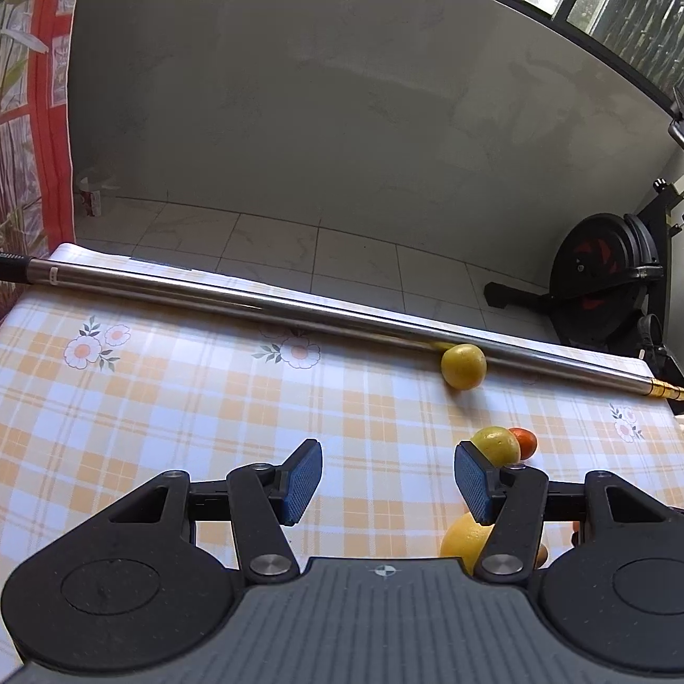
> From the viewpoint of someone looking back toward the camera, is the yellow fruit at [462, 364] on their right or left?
left
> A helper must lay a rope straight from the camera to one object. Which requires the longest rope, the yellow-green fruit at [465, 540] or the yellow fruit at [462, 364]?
the yellow fruit
